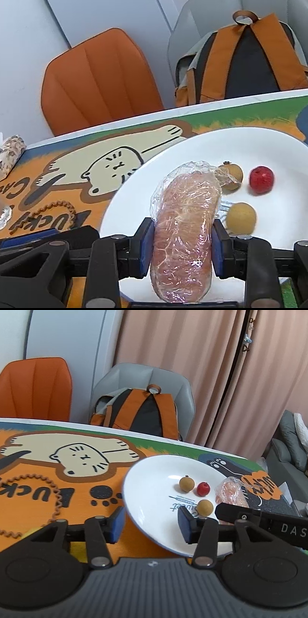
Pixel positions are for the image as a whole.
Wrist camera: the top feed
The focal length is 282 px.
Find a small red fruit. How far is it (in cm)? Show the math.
Pixel: (261, 179)
Endpoints: (262, 166), (262, 195)
Apparent size = 195 - 166 = 29 px
Actual size ≈ 2.7 cm
Depth = focal length × actual size / apparent size = 282 × 2.7 / 29 = 26.3 cm
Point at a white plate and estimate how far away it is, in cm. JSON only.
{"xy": [296, 156], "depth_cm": 24.2}
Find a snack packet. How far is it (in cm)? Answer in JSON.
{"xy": [6, 153], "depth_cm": 61.2}
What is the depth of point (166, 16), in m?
0.97
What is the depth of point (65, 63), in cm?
106.2
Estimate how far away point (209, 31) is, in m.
0.77
